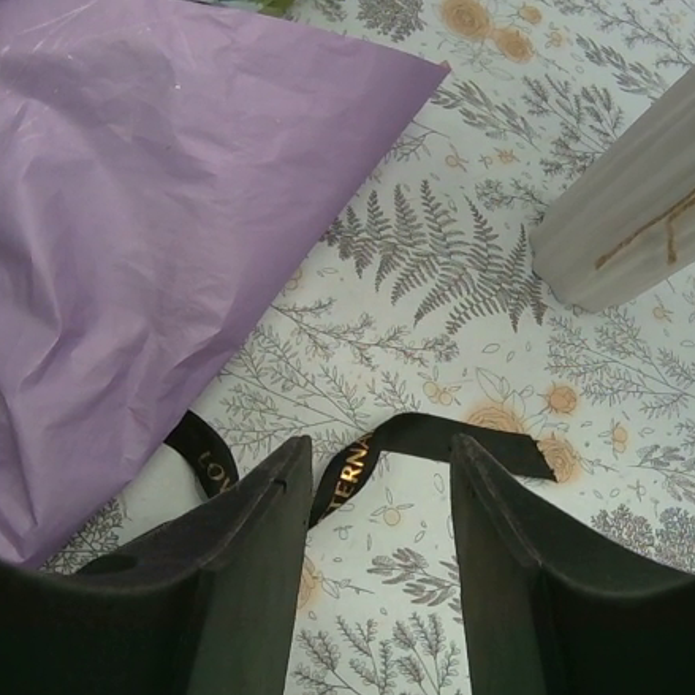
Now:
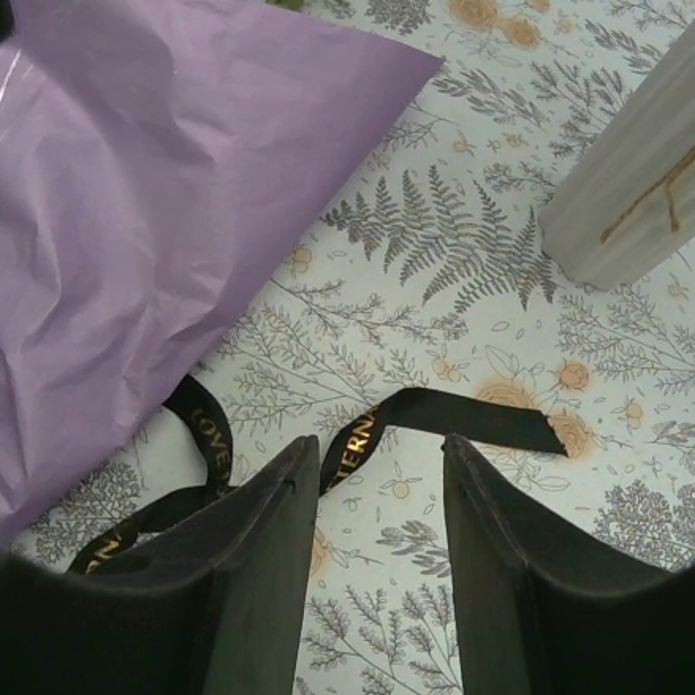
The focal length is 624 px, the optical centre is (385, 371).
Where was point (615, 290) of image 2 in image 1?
[602, 312]
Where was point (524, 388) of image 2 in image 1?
[514, 412]
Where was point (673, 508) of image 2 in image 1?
[656, 532]
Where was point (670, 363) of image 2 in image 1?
[654, 386]
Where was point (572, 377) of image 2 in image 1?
[560, 401]
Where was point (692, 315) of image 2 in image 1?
[675, 338]
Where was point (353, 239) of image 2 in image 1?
[344, 256]
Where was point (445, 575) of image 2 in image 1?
[436, 602]
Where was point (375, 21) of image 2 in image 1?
[367, 25]
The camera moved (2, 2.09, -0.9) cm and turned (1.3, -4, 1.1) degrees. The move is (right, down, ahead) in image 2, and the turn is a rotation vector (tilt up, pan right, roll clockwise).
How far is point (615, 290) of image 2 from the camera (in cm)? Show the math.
Same point in image 1: (602, 312)
Lens distortion: small
Corrected for the turn = (602, 312) rotated by (-1.3, 4, -1.1) degrees = (651, 320)
Shift in x = 651 - 615 = 36 px
Pixels from centre = 651 - 385 = 266 px
Depth = (focal length * move right - pixels from centre * move ahead) / shift = (624 * 2 - 266 * (-0.9)) / 36 = (1248 - (-239.4)) / 36 = 1487.4 / 36 = 41.3 cm
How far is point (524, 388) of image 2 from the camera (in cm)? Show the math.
Same point in image 1: (514, 412)
Lens distortion: small
Corrected for the turn = (514, 412) rotated by (-1.3, 4, -1.1) degrees = (561, 424)
Shift in x = 561 - 524 = 37 px
Pixels from centre = 561 - 385 = 176 px
Depth = (focal length * move right - pixels from centre * move ahead) / shift = (624 * 2 - 176 * (-0.9)) / 37 = (1248 - (-158.4)) / 37 = 1406.4 / 37 = 38.0 cm
